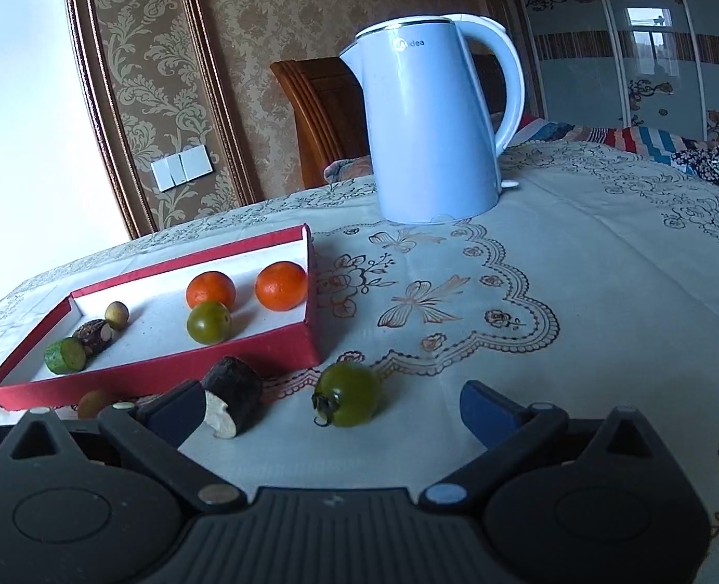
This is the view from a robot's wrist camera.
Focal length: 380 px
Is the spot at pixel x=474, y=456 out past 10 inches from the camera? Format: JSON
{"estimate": false}

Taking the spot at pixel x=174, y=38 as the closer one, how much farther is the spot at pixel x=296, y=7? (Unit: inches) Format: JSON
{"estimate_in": 11.8}

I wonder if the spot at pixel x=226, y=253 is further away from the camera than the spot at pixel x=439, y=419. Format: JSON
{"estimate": true}

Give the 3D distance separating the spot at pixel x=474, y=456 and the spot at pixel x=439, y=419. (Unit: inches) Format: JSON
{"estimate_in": 1.1}

